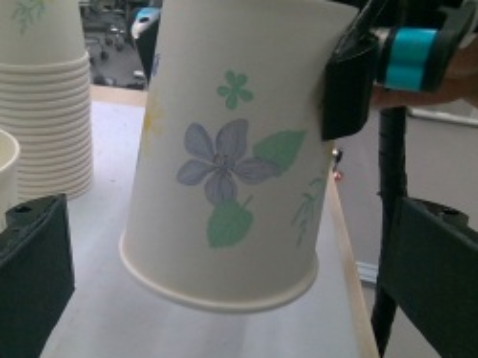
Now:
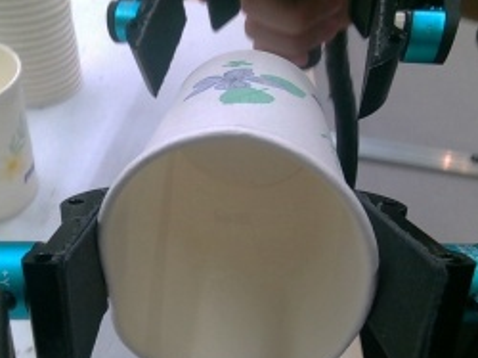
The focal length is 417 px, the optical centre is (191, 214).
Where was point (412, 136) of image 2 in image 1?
hidden
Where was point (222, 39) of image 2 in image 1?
hidden
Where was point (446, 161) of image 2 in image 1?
hidden
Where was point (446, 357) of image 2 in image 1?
on the gripper
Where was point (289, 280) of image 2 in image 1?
out of view
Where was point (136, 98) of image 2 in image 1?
hidden
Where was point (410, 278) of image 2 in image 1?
on the gripper
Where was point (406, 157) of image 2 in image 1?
hidden
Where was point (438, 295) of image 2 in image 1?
on the gripper
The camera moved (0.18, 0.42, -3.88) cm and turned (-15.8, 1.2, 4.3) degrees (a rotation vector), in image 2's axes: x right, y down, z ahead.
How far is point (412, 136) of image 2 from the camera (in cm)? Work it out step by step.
In image 1: hidden, so can't triangulate
Depth by eye ≈ 121.0 cm
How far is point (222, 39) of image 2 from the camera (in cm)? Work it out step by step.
In image 1: hidden, so can't triangulate
Depth by eye ≈ 40.4 cm
